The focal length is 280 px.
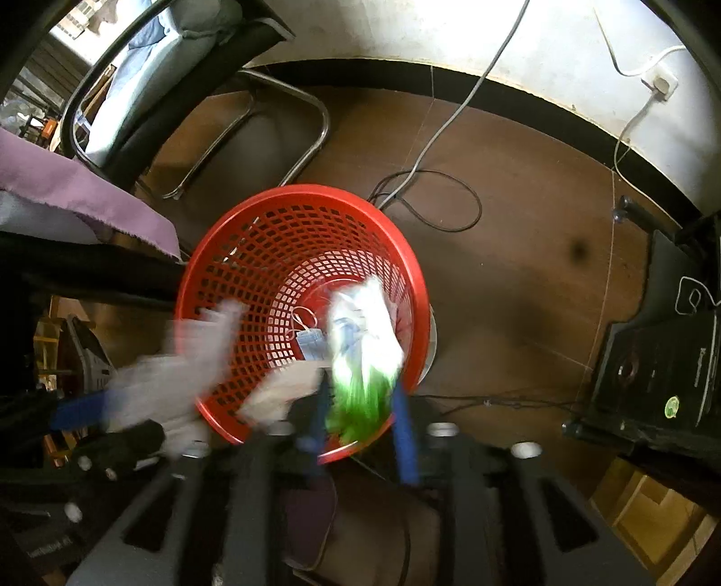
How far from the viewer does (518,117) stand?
56.2 centimetres

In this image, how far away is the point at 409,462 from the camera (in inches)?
2.70

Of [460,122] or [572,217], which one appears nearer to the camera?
[572,217]

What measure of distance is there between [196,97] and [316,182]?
0.41 m

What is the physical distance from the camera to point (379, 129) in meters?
0.66

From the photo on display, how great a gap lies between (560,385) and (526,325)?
6.55 inches

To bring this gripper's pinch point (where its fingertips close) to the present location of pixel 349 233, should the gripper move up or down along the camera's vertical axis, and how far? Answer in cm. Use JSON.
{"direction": "up", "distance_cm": 9.9}

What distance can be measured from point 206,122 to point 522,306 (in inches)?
52.58

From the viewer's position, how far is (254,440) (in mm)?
72

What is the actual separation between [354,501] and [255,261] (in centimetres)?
59.9

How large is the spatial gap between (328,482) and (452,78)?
107.8 centimetres

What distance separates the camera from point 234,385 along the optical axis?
0.23 metres

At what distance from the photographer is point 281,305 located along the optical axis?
0.31 meters

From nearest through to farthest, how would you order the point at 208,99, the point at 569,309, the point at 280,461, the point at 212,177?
the point at 280,461, the point at 569,309, the point at 212,177, the point at 208,99

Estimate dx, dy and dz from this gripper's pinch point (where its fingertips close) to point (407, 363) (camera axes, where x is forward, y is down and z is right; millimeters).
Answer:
(30, -4, 26)

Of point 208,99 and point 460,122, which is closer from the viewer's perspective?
point 460,122

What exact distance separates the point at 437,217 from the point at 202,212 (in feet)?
2.38

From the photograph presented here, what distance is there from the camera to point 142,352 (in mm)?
764

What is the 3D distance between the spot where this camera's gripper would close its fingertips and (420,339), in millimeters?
48

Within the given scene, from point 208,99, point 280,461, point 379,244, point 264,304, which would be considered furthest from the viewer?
point 208,99

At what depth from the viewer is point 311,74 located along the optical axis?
27.32 inches

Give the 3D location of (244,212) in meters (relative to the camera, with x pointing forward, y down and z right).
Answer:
(0.204, -0.078, -0.096)

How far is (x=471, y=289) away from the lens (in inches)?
22.14

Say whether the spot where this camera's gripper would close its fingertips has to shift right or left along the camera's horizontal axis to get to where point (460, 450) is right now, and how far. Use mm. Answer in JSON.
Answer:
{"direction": "right", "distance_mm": 27}

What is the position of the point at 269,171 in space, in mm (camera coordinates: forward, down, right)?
(726, -408, -274)

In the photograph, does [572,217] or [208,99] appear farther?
[208,99]

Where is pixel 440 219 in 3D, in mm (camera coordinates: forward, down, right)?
(596, -201, 180)
